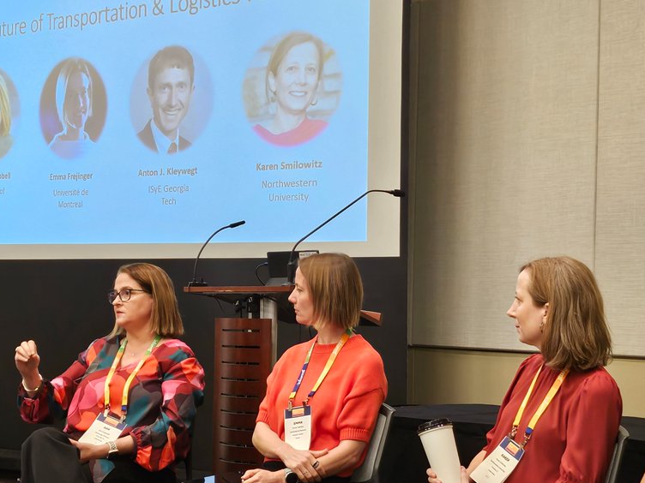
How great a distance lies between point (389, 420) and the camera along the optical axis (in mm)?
2899

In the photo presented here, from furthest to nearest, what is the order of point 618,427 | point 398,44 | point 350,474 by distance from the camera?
point 398,44 → point 350,474 → point 618,427

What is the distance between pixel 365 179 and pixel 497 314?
90 cm

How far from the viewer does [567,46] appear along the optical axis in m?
4.86

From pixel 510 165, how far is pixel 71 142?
2576mm

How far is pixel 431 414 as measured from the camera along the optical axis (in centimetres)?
384

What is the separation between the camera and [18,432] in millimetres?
6462

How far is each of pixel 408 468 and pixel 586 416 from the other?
4.08ft

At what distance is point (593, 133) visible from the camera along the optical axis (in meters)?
4.75

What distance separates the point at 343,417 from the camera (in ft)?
9.57

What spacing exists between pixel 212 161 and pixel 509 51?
1.62 meters

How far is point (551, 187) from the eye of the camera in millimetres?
4877

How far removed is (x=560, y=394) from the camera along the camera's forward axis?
2419mm

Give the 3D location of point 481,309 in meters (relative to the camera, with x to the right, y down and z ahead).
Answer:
(0.77, 0.33, 5.10)

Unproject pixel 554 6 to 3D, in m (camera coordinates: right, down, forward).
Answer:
(1.07, -1.08, 4.92)

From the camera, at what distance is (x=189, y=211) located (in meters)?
5.63

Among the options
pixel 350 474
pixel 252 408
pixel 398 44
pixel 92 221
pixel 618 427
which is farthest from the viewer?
pixel 92 221

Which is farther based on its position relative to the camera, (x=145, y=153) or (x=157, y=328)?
(x=145, y=153)

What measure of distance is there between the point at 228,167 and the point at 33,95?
59.4 inches

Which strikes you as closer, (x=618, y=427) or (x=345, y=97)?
(x=618, y=427)

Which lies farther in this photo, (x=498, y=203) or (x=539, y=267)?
(x=498, y=203)

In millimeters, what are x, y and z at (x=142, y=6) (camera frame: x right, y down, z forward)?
(-996, -1304, 5905)

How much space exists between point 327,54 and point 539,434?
3.15 metres
